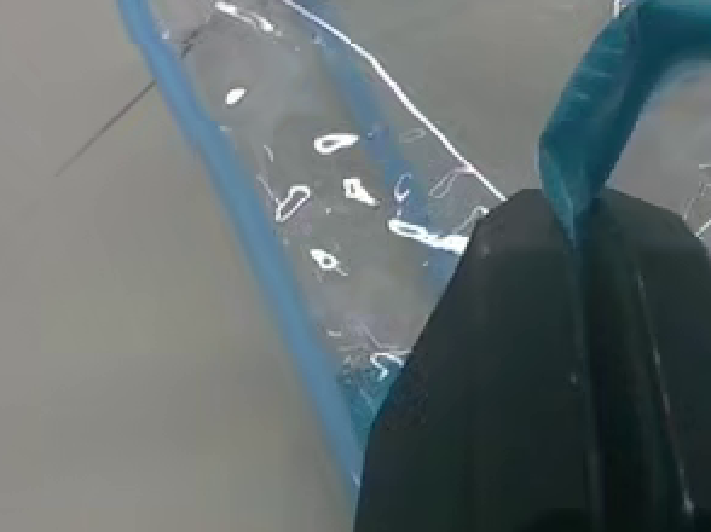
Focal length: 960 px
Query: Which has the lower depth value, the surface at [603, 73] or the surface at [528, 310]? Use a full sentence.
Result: When the surface at [603, 73] and the surface at [528, 310] are compared by distance to the camera, the closer is the surface at [528, 310].
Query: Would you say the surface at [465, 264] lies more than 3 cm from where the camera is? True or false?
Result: true
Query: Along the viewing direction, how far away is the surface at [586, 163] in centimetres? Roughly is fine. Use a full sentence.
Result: The estimated depth of the surface at [586, 163] from the camera is 10 cm.
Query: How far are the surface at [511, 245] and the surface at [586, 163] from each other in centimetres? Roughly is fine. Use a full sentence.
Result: The vector from the surface at [511, 245] to the surface at [586, 163] has a length of 3 cm.
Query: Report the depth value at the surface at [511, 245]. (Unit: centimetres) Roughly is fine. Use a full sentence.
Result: From the viewpoint of this photo, the surface at [511, 245] is 8 cm away.
